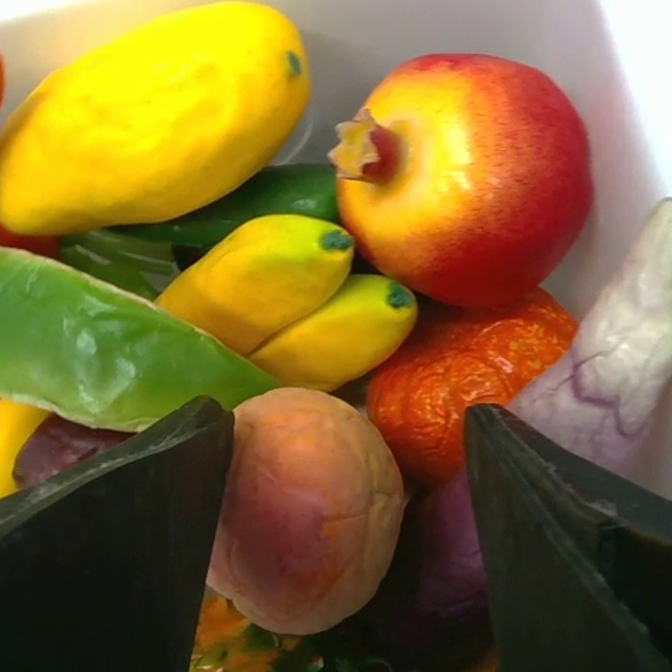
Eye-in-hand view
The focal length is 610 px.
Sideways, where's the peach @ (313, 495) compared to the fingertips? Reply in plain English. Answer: Maybe 7 mm to the left.
